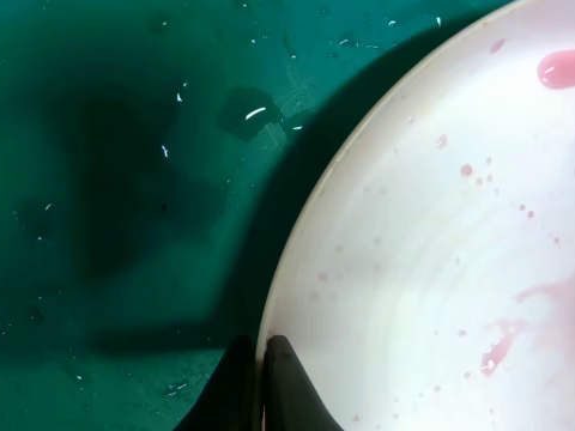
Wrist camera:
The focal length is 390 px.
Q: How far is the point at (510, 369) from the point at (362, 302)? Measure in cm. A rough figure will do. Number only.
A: 6
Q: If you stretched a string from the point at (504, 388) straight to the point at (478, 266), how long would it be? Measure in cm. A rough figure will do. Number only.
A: 4
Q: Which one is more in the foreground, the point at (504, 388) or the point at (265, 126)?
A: point at (265, 126)
